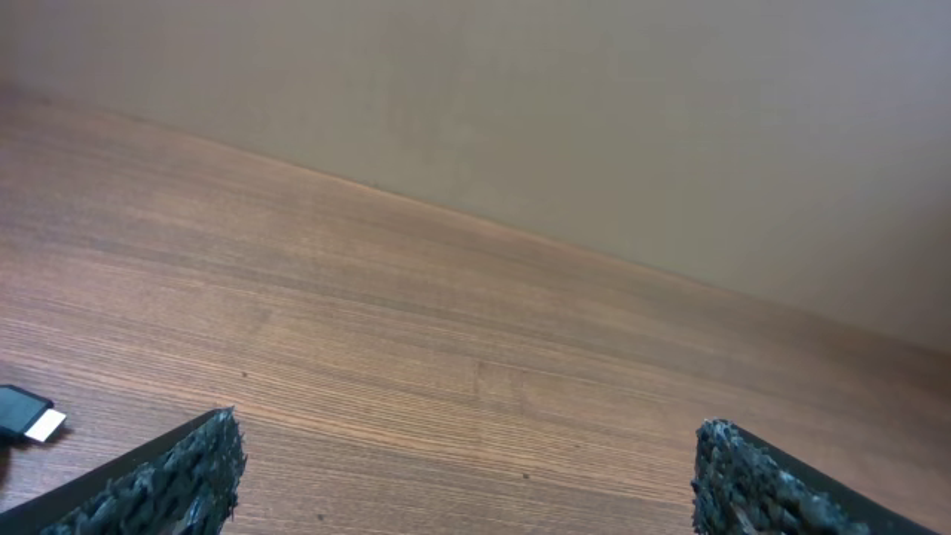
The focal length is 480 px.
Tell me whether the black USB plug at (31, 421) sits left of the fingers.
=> yes
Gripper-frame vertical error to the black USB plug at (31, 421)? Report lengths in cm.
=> 10 cm down
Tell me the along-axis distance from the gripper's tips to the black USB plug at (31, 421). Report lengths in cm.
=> about 10 cm
